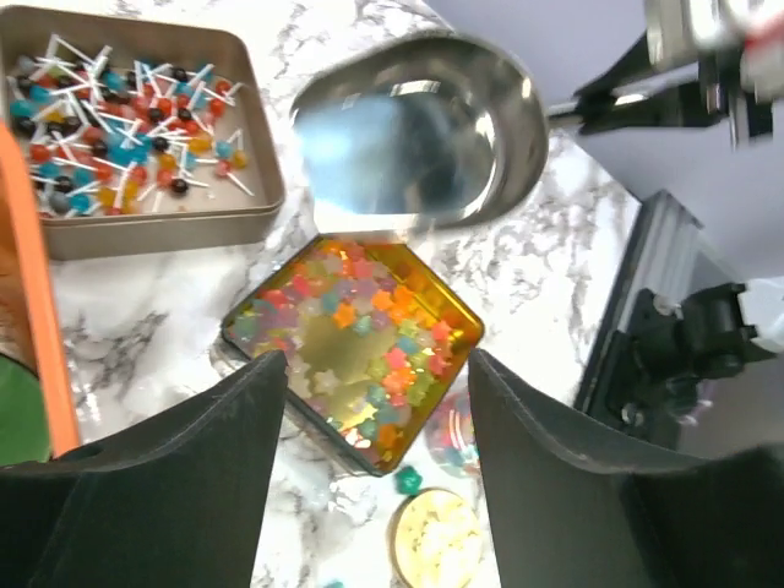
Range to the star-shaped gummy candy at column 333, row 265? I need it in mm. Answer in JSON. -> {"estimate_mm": 441}
